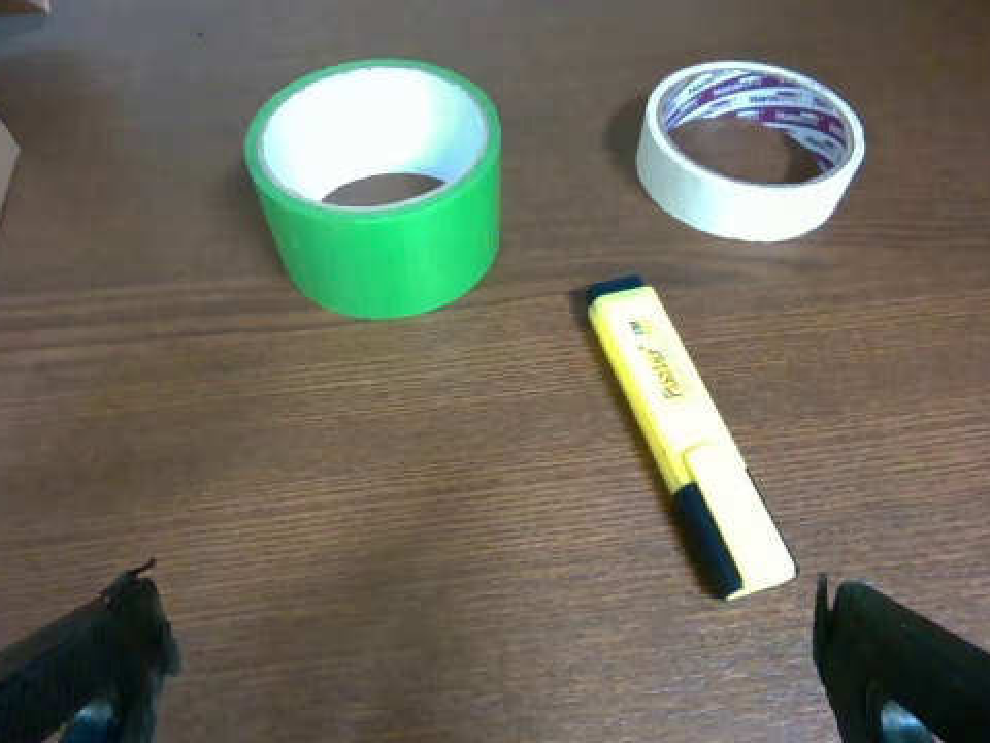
How much should the end effector move right or left, up or down, and forward or back to get to the green tape roll @ <372, 116>? Use a full sentence.
Answer: The hand-frame displacement from the fingertips to the green tape roll @ <372, 116> is 52 mm left, 52 mm up and 218 mm forward.
How much should the end effector move right or left, up or down, and forward or back to get to the white tape roll @ <762, 213>? Use a full sentence.
Answer: The hand-frame displacement from the fingertips to the white tape roll @ <762, 213> is 103 mm right, 18 mm up and 193 mm forward.
how far is the yellow highlighter @ <735, 539> off the gripper centerline, left or right? Use a full sentence.
Answer: Measured left/right from the fingertips, the yellow highlighter @ <735, 539> sits 67 mm right.
Determine if the end effector, advanced 30 mm along its pointing direction, would still be short of the yellow highlighter @ <735, 539>.
Answer: Yes.
